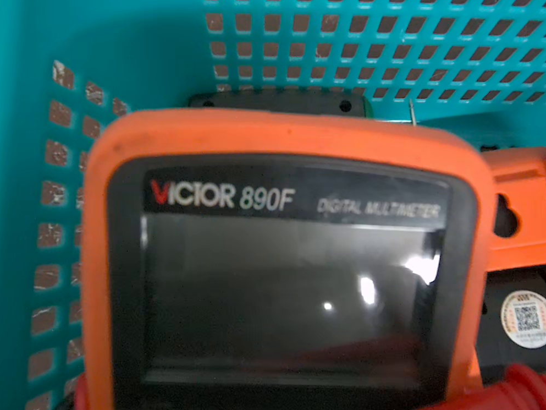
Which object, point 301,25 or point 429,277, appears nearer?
point 429,277

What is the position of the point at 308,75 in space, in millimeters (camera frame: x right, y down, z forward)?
(15, -53, 159)

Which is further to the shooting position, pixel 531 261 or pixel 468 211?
pixel 531 261

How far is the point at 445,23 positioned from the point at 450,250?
0.102 meters

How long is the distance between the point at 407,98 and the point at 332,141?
0.127 meters

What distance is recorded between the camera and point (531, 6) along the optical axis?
0.420 feet

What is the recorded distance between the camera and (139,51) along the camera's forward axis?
0.129m

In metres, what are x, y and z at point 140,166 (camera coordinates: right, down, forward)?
(-0.023, -0.006, 0.064)

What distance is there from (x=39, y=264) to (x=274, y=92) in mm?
112

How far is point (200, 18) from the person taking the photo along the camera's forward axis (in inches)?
5.08

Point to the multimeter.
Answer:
(278, 295)

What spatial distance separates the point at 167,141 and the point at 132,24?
77 mm

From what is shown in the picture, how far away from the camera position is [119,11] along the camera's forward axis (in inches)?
4.47

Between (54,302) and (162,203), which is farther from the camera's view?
(54,302)

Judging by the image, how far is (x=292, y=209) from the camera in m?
0.069

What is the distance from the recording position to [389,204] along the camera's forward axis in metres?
0.069

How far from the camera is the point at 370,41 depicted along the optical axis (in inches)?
5.58

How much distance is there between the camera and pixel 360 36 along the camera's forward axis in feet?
0.458
